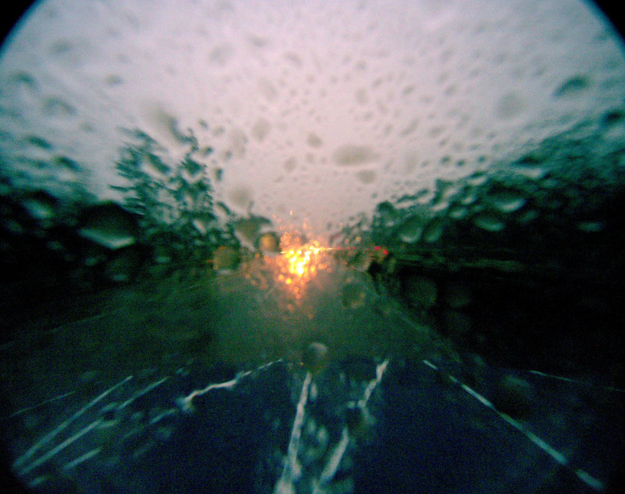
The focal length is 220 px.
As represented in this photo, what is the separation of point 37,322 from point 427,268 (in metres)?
11.9

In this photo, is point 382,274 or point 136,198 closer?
point 382,274

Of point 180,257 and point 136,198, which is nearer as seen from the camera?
point 180,257

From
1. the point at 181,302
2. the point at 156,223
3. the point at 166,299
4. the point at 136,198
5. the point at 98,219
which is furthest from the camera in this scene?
the point at 156,223

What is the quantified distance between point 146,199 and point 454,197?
61.8 metres

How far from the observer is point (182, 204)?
5526 centimetres

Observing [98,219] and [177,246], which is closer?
[98,219]

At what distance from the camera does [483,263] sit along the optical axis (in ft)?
16.4

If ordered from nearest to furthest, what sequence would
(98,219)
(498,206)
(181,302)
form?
(181,302), (98,219), (498,206)

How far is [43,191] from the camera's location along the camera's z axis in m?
31.9

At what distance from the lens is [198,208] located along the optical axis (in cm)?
5250

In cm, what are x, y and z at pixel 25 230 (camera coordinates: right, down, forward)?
(-1442, -96, 1097)

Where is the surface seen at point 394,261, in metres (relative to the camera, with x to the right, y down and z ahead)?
(4.21, 0.65, 11.40)

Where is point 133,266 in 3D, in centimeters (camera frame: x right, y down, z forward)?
(-2291, 217, 2794)

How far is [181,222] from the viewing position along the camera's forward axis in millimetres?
48275

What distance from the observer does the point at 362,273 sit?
13168mm

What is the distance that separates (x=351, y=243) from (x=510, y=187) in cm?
4030

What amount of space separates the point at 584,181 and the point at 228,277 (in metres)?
45.8

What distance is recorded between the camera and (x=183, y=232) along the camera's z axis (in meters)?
48.5

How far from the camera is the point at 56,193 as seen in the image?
30.8 m

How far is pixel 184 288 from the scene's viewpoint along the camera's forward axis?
10.3 meters

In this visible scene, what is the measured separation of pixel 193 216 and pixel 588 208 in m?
63.4

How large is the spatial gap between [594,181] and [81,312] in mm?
49029
